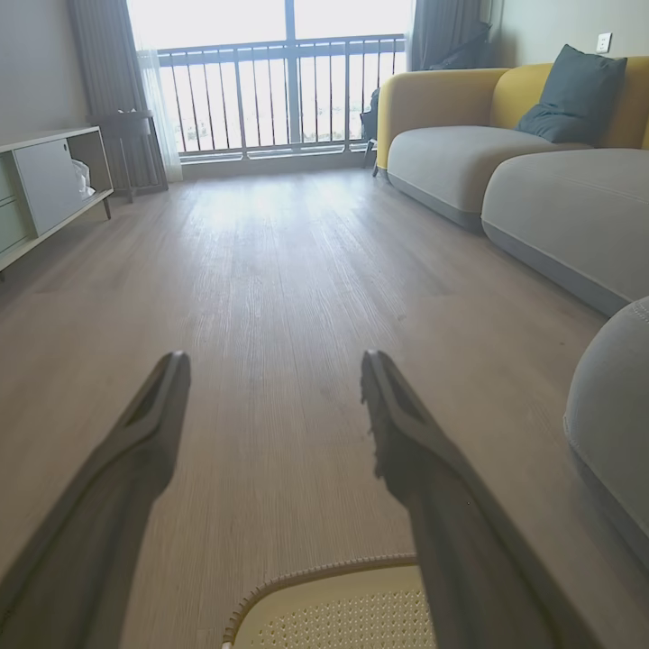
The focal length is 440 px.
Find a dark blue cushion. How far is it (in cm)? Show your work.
Pixel: (569, 118)
Edge pixels: (557, 142), (587, 54)
Span in pixels = sqrt((587 - 557)^2 + (142 - 54)^2) = 93 px
Real span ≈ 35.7 cm
Distance = focal length * real span / span in pixels = 440 * 35.7 / 93 = 168.9 cm
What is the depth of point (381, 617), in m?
0.475
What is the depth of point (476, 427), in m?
0.832
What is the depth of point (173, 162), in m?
3.277
